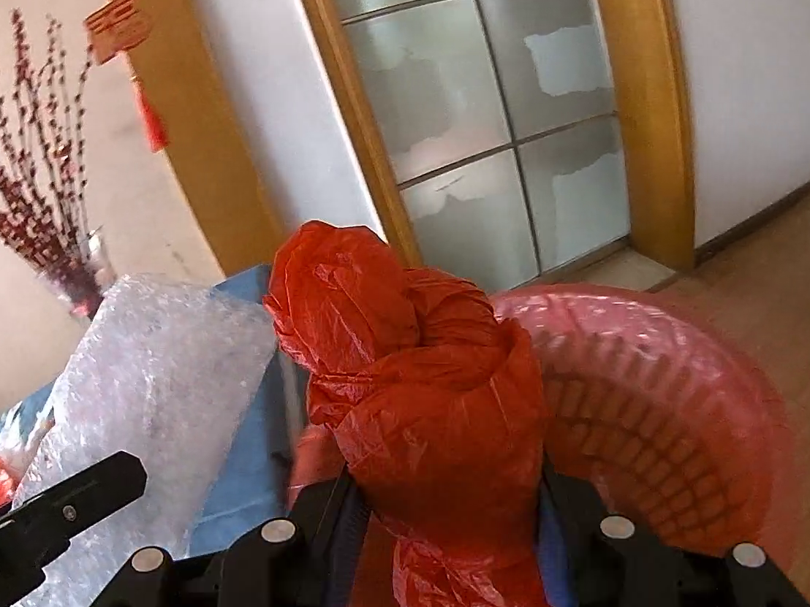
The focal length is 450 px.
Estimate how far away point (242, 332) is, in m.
0.181
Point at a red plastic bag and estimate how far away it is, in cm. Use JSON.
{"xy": [427, 391], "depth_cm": 9.1}
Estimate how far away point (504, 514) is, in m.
0.094
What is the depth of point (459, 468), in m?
0.089
